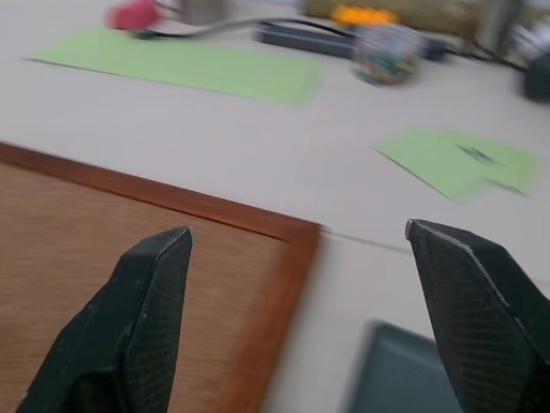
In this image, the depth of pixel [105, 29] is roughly 477 mm.
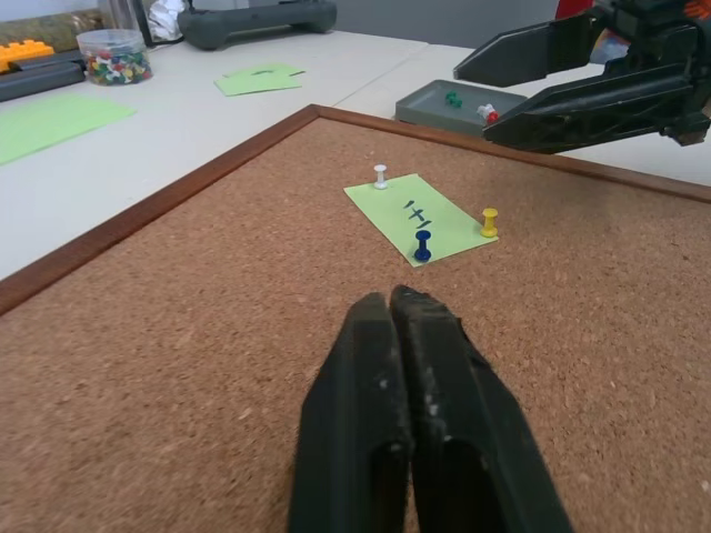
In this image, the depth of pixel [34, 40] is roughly 483 mm.
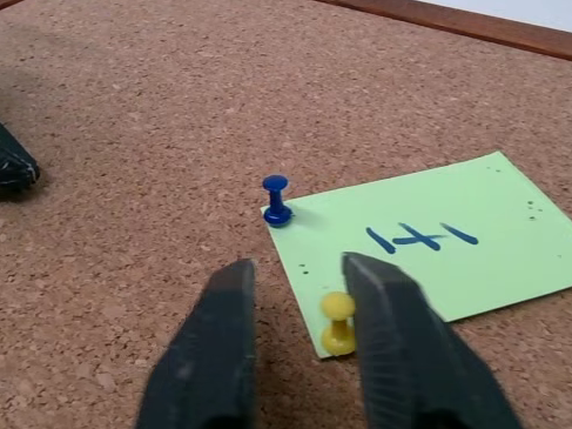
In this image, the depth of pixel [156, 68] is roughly 192 mm.
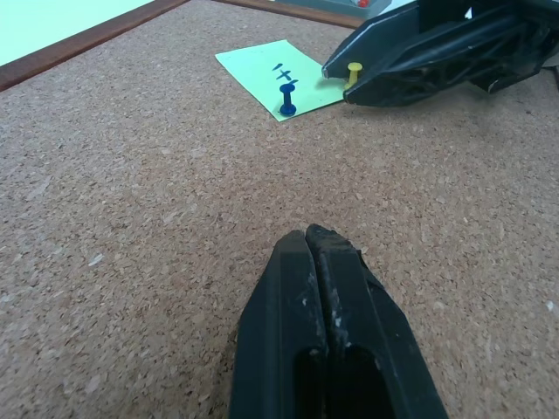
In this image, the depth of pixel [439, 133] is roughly 155 mm.
